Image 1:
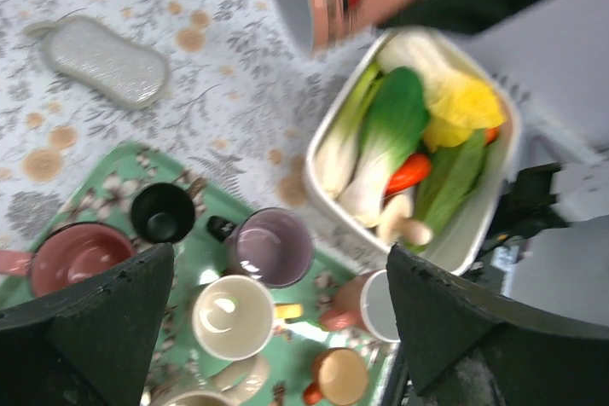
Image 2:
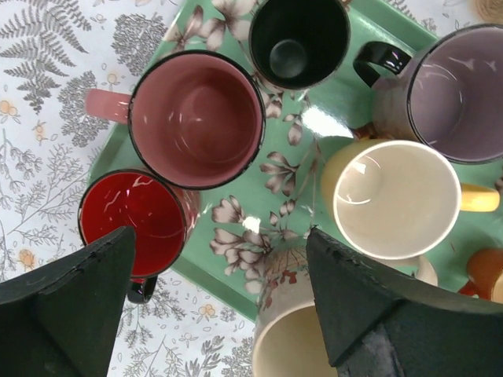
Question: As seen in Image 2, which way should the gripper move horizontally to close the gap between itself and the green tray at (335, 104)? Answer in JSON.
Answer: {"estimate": "right"}

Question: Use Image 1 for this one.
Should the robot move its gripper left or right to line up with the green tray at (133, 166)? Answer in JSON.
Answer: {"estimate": "left"}

